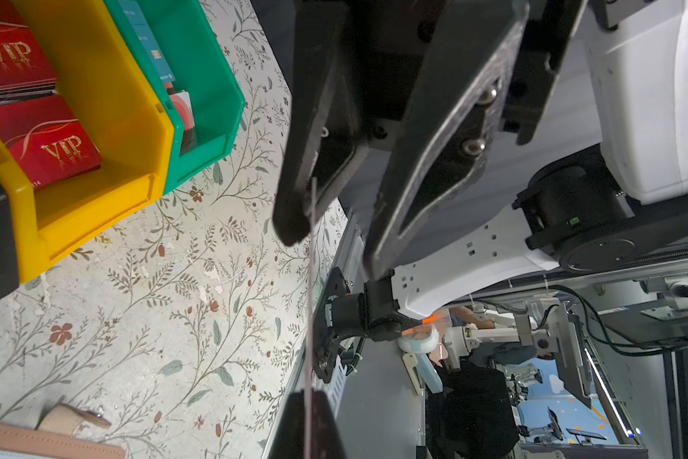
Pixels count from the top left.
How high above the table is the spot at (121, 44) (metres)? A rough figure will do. 0.08m
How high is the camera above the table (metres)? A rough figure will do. 0.26m
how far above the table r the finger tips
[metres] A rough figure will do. 0.21m
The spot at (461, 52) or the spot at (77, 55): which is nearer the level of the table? the spot at (77, 55)
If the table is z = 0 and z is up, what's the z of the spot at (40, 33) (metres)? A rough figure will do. 0.02m
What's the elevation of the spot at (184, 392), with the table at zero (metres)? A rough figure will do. 0.00m
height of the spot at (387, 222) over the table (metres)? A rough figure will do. 0.24m
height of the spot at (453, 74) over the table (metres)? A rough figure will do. 0.27m
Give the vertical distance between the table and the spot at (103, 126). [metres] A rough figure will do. 0.03m
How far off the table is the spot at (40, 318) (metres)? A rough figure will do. 0.00m
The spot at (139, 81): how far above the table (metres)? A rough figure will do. 0.08m
